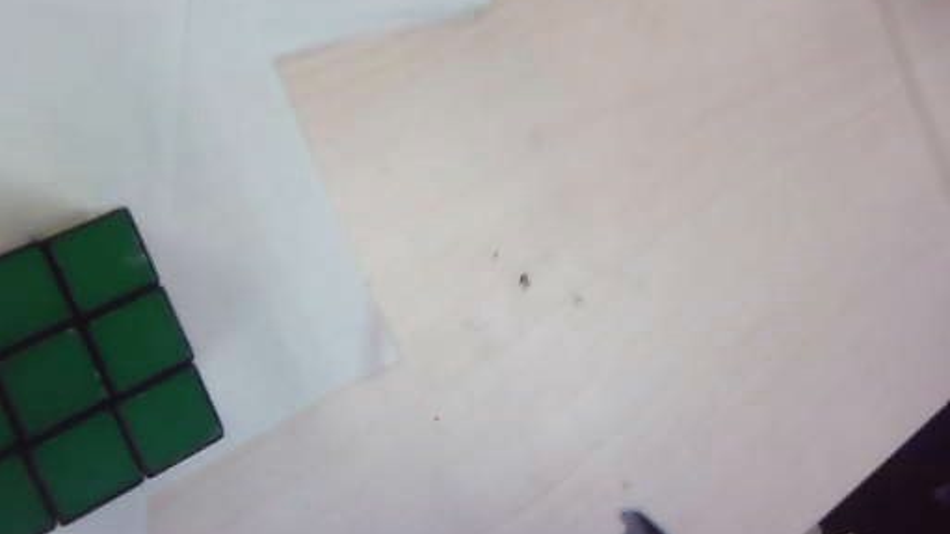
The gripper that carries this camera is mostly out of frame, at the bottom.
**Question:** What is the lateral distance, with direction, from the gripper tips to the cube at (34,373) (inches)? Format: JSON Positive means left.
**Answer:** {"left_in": 2.4}

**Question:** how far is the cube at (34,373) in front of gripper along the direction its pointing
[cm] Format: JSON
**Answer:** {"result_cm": 6.8}

